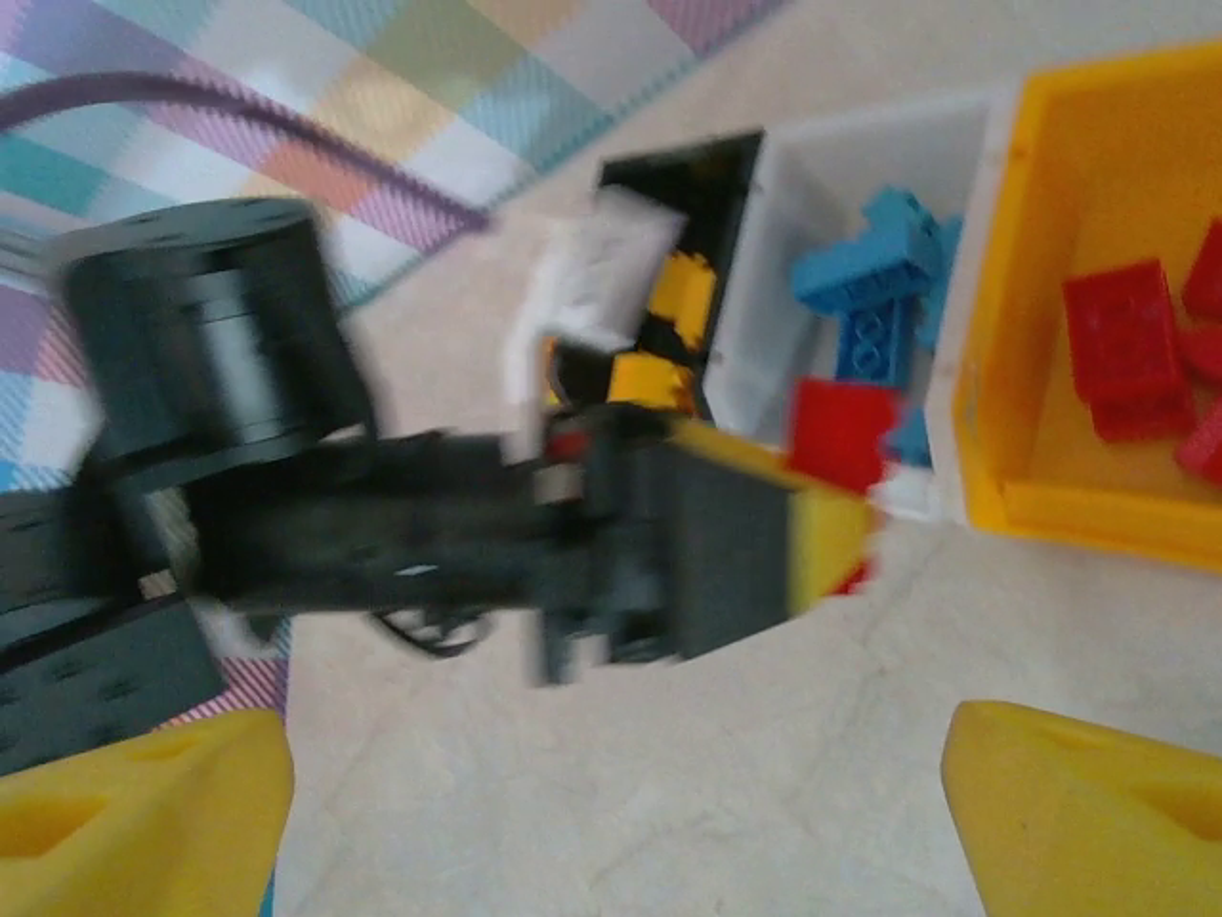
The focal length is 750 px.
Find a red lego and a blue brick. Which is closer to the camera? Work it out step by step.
Red lego: pixel (1203, 291), depth: about 28.5 cm
Blue brick: pixel (875, 335), depth: about 38.0 cm
Compare the depths: 28.5 < 38.0
Answer: red lego
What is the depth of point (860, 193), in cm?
39.2
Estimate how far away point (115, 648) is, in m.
0.18
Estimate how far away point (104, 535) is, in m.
0.21
